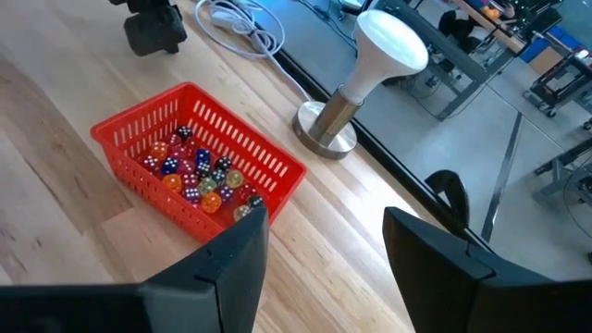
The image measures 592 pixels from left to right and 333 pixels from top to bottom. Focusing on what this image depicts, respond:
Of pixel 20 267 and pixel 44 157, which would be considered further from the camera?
pixel 44 157

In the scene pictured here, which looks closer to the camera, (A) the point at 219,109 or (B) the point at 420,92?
(A) the point at 219,109

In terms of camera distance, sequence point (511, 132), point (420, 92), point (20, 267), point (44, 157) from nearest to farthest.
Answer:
point (20, 267) → point (44, 157) → point (420, 92) → point (511, 132)

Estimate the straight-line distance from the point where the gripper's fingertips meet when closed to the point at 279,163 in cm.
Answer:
20.8

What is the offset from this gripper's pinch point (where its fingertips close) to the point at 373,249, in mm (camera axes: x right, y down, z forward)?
(74, 81, 248)

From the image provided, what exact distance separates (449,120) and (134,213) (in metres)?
3.09

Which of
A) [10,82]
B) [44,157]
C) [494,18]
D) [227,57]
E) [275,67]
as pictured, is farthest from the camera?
[494,18]

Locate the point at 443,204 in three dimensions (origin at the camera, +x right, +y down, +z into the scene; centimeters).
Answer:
(21.3, 5.9, 45.1)

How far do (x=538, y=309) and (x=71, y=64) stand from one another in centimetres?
41.4

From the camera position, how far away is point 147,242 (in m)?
0.25

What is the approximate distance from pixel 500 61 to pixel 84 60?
3.19 m

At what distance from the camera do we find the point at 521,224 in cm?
228.7

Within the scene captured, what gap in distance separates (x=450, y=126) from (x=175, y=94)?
117.29 inches

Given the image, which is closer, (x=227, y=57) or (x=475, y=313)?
(x=475, y=313)

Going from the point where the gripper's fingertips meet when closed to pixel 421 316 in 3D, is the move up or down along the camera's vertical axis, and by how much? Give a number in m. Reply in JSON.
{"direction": "down", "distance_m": 0.022}

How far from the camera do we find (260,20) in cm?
52.7

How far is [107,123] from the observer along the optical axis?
9.03 inches

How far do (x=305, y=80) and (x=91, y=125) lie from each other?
0.31 m

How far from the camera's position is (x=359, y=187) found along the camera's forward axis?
0.41 metres

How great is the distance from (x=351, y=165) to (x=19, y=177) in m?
0.36

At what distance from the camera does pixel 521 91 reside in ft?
14.56

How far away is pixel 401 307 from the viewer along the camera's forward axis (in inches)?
12.84

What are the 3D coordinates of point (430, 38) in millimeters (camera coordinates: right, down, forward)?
(1181, -1176, 2740)

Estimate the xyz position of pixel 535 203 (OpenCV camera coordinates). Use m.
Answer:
(2.063, 0.329, 2.625)

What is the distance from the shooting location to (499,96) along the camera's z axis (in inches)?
160.59

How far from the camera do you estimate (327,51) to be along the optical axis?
106.88 inches

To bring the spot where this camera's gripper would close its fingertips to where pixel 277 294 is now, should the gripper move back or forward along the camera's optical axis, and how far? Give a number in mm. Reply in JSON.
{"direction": "forward", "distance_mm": 161}
